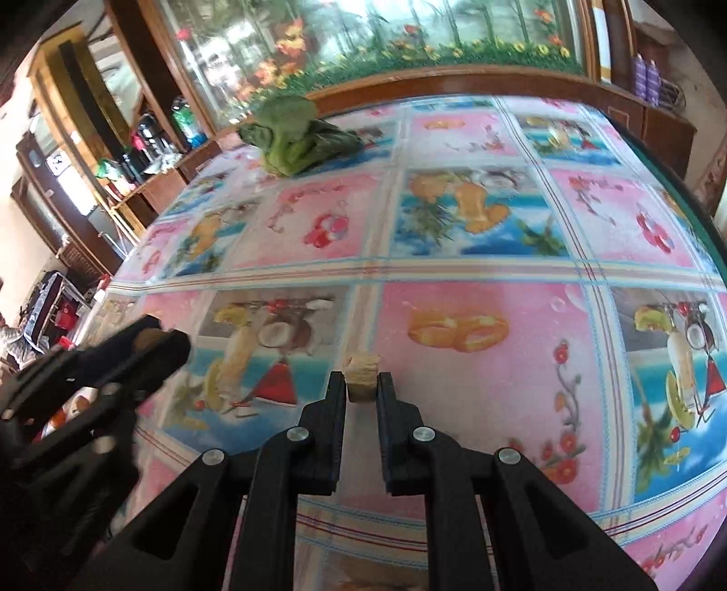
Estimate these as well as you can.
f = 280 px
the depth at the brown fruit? 4.5 in
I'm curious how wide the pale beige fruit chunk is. 0.5 in
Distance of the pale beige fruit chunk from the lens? 4.4 in
